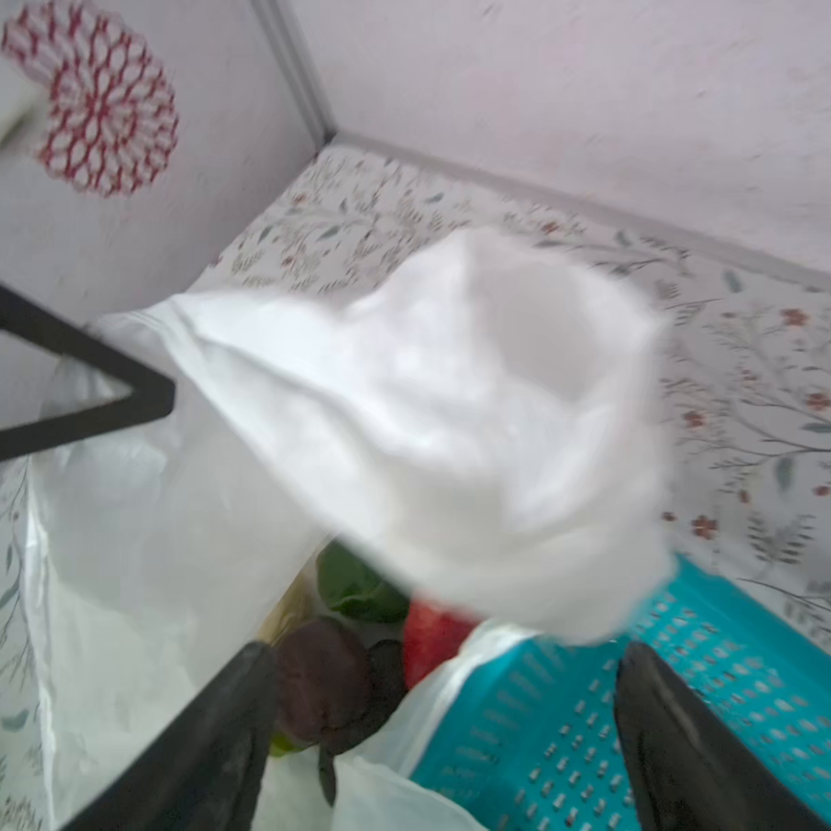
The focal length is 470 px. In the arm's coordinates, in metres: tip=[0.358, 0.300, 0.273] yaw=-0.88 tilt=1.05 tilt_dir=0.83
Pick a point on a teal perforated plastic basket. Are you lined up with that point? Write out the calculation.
Teal perforated plastic basket: at (524, 757)
Going straight down, the gripper lands at: (531, 700)
Gap right in the image ≈ -0.010 m
Gap up in the image ≈ -0.027 m
Image right, in the arm's axes = (cos(yaw), sin(yaw)) = (cos(-0.88), sin(-0.88)) = (0.637, -0.771)
Image up, in the arm's axes = (-sin(yaw), cos(yaw)) = (0.771, 0.637)
Move = gap right · image right + gap up · image up = -0.010 · (0.637, -0.771) + (-0.027) · (0.771, 0.637) = (-0.027, -0.009) m
New position = tip + move = (0.358, 0.300) + (-0.027, -0.009) = (0.331, 0.291) m
Length of the move = √((-0.027)² + (-0.009)²) = 0.028 m
Lined up (within 0.02 m)? 0.028 ≥ 0.02, so no
